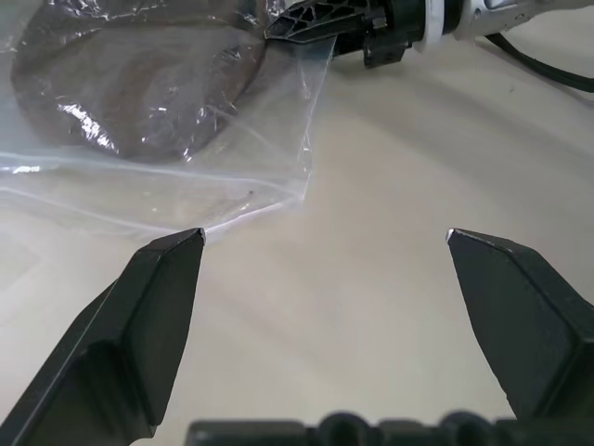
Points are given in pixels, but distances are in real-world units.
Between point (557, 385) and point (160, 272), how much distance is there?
75 millimetres

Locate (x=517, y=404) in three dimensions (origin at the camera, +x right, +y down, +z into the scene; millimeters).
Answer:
(44, 36, 72)

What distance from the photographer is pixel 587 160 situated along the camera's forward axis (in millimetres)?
272

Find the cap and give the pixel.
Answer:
[140,83]

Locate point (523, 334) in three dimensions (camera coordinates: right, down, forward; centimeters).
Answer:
(4.4, 2.2, 7.1)

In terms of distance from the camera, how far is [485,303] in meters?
0.084

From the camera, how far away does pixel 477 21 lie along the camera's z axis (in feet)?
0.793

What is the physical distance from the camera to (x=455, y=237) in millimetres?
102

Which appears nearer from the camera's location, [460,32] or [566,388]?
[566,388]

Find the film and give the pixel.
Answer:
(310, 103)

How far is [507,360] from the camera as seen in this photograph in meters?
0.075

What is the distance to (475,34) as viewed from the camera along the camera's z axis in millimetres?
251

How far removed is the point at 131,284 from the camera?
0.068 meters

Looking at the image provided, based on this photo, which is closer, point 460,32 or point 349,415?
point 349,415

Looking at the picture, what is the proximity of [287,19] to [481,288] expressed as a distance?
0.227 meters

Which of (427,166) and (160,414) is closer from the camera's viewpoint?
(160,414)

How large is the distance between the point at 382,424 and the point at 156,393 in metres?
0.043

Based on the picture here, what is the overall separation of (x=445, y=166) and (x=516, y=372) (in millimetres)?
204

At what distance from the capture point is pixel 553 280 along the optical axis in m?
0.070
